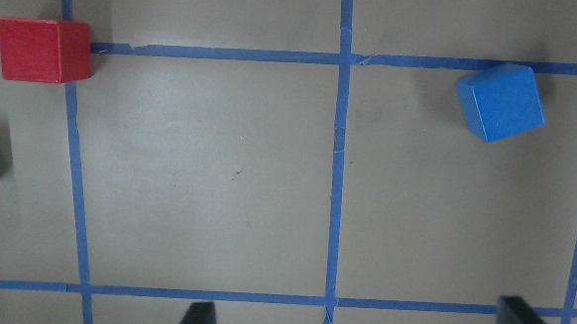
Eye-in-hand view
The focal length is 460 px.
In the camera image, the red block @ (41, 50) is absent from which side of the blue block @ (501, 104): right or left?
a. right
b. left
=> a
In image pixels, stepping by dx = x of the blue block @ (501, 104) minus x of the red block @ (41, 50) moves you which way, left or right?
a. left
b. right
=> b
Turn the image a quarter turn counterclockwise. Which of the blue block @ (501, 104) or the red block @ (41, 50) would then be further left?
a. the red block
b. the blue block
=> a
